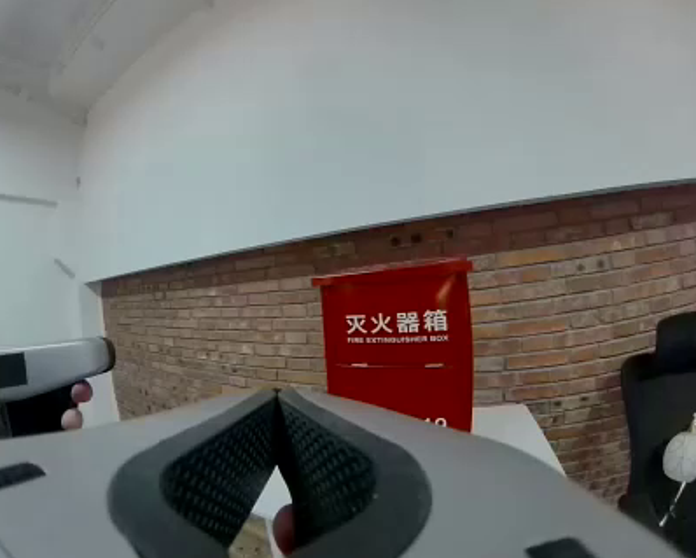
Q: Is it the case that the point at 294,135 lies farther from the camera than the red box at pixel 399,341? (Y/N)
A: Y
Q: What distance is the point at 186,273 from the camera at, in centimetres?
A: 129.6 cm
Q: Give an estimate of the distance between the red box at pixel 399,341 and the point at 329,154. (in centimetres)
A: 70.0 cm
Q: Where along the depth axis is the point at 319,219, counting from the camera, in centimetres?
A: 94.8 cm
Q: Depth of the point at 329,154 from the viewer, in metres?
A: 0.919 m
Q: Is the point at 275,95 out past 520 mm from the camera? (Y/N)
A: Y
